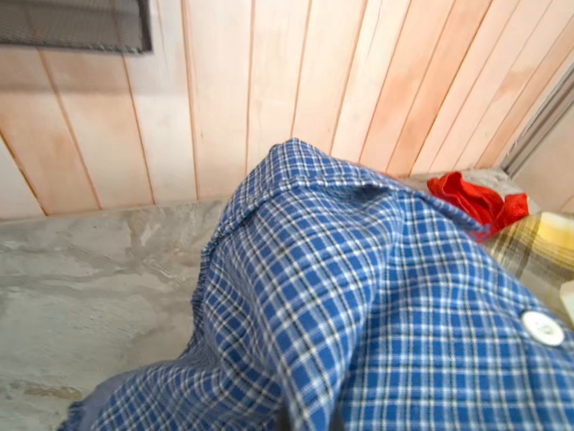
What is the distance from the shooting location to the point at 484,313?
0.107 m

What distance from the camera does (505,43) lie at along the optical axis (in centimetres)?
46.4

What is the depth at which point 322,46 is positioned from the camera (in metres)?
0.391

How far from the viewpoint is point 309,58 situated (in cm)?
39.6

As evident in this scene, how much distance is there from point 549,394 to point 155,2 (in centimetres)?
40.0

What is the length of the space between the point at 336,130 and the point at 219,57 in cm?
19.8

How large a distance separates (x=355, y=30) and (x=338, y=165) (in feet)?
1.060

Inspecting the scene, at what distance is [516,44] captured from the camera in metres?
0.470

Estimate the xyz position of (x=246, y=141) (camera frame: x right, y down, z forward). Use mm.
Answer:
(-56, -99, 450)

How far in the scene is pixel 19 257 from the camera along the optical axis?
0.386 metres

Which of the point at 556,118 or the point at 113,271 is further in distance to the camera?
the point at 556,118

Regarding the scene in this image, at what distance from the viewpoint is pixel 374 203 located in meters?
0.132

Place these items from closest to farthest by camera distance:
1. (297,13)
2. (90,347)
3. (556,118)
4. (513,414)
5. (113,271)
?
(513,414), (90,347), (297,13), (113,271), (556,118)

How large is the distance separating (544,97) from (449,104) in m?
0.239

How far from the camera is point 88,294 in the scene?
0.365 m

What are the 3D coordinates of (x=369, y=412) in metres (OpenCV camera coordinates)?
(0.025, 0.055, 0.089)

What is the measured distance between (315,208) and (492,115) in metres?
0.615

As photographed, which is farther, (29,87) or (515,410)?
(29,87)

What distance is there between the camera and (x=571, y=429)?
8.1 cm

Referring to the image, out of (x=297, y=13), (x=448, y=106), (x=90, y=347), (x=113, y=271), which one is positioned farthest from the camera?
(x=448, y=106)

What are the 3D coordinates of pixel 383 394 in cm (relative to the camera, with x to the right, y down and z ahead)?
(3.0, 5.1, 9.1)

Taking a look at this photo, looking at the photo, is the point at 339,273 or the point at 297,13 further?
the point at 297,13

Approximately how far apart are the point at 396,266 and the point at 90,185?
432 mm
